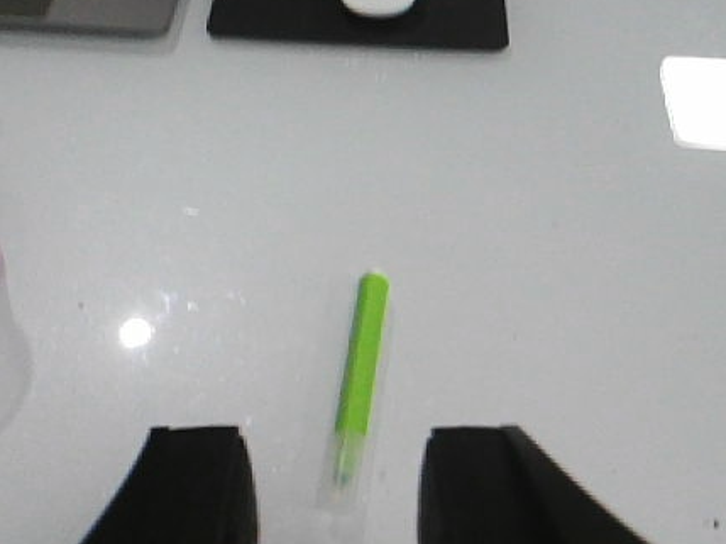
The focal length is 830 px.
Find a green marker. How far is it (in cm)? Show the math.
Location: (359, 373)
Edge pixels: (341, 490), (377, 273)
Span in pixels = √((377 − 341)² + (490 − 273)²) = 220 px
Actual span ≈ 11.3 cm
Depth = focal length × actual span ÷ span in pixels = 830 × 11.3 ÷ 220 = 42.6 cm
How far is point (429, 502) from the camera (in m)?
0.106
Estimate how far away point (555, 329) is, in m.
0.436
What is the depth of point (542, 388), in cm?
41.6
